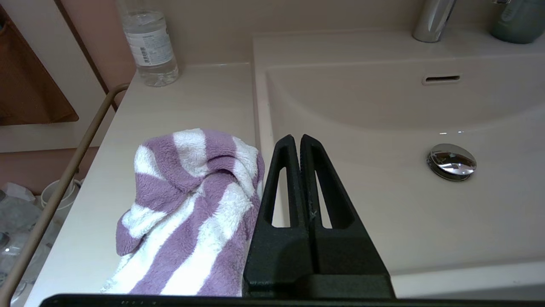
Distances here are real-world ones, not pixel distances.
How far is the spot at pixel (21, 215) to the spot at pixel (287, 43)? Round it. 62 cm.
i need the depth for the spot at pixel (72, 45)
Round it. 47 cm.
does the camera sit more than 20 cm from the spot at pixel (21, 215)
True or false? True.
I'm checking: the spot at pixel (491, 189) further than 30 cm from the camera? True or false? True.
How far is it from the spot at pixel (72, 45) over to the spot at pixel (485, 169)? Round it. 70 cm.
